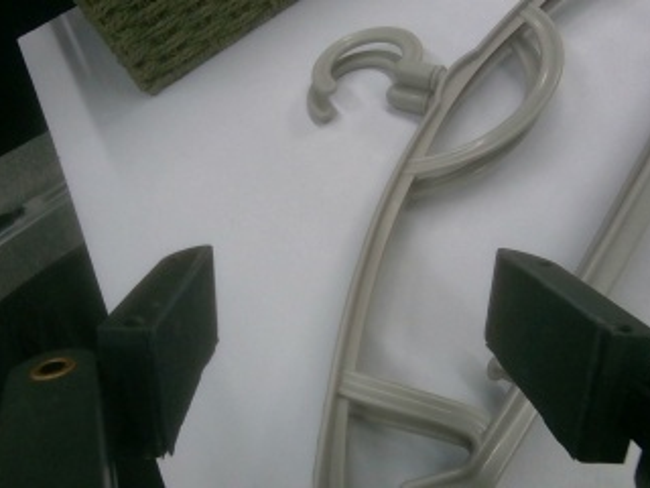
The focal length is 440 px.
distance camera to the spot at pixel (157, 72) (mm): 305
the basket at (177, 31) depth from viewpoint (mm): 295
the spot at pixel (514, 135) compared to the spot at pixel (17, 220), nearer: spot at pixel (514, 135)
